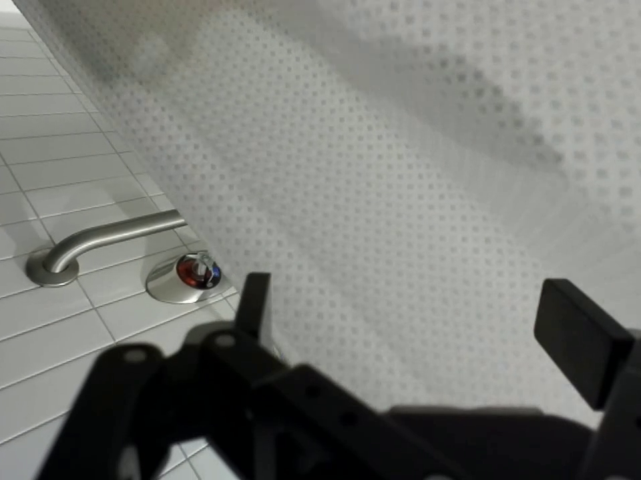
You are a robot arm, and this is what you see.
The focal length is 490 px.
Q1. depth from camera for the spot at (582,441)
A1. About 0.087 metres

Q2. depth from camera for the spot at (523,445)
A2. About 0.086 metres

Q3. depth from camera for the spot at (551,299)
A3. About 0.153 metres

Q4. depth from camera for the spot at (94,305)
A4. About 0.851 metres

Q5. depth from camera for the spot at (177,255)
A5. About 0.998 metres

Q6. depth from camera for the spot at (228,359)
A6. About 0.105 metres

